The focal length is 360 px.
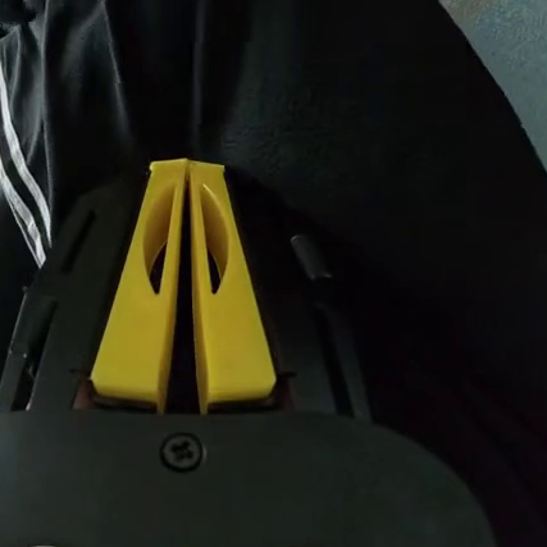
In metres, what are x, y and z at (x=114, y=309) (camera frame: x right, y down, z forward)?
(-0.033, 0.009, 0.071)

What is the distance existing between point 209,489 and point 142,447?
12 millimetres

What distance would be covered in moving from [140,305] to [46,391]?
0.086ft

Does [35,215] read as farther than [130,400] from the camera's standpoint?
Yes

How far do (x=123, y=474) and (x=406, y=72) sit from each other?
0.131m

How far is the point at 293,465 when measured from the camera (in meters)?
0.054

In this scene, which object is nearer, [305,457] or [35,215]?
[305,457]

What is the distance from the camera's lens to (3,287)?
262mm

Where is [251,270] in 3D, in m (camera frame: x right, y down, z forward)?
(-0.005, -0.001, 0.086)

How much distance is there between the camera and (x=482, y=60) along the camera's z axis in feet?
0.330

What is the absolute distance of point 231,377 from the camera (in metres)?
0.069

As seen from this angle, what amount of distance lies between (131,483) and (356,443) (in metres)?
0.035

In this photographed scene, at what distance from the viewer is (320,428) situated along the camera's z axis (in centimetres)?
5.8

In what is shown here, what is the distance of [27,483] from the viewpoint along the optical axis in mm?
42

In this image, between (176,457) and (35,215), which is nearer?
(176,457)

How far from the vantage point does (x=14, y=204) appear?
0.230 metres

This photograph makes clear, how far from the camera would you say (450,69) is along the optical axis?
102mm

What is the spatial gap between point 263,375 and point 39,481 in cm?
4.3

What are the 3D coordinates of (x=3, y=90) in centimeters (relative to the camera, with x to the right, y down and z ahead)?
(-23.8, -15.4, 22.8)

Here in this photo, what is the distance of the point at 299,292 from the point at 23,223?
25.2cm

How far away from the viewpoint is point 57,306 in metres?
0.068
